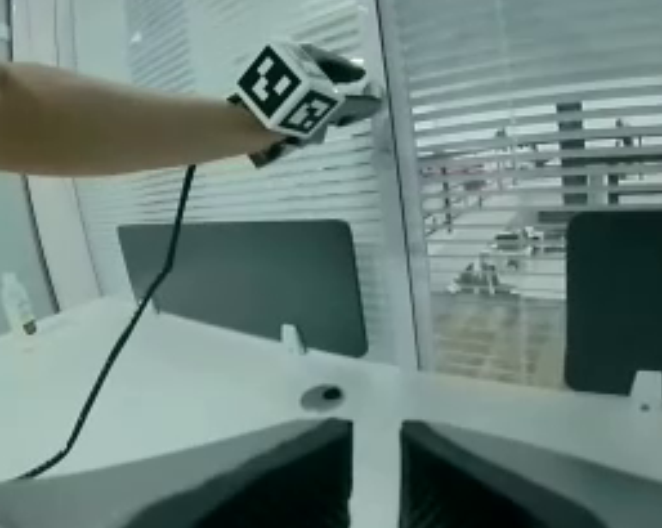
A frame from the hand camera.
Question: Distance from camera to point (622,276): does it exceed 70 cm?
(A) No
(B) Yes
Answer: A

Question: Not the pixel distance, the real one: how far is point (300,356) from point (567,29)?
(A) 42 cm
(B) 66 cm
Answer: B

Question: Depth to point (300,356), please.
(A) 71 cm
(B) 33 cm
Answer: A

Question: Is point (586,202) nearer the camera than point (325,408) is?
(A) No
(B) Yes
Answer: B

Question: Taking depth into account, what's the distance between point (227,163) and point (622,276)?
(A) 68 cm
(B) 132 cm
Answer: A

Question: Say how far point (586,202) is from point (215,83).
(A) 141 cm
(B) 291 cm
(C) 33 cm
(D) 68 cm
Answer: D

